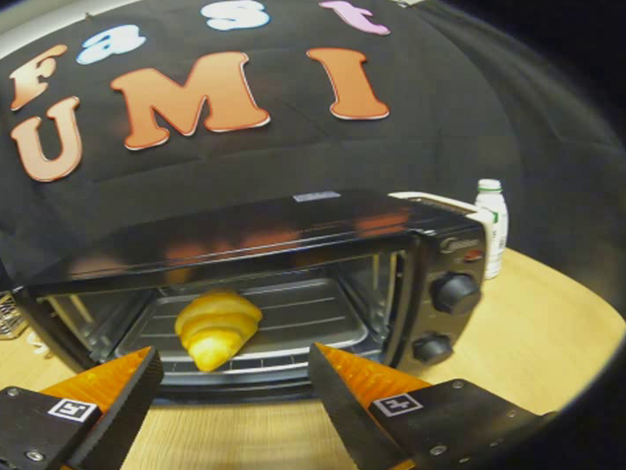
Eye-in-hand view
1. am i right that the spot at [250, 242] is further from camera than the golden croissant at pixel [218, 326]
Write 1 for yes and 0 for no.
0
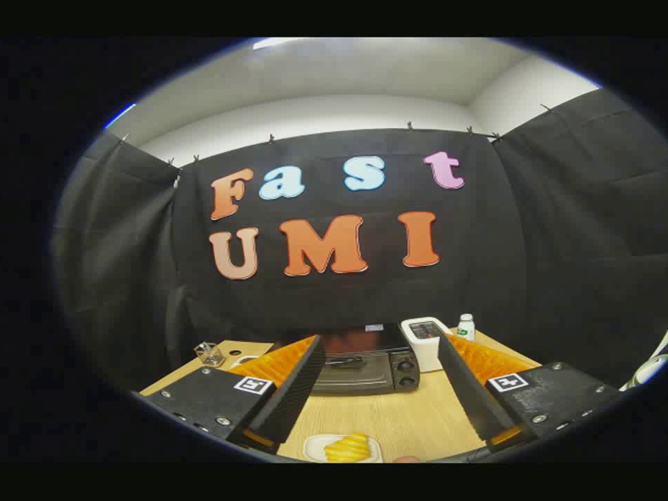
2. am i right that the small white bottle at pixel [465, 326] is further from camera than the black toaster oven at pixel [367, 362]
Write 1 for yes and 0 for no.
1
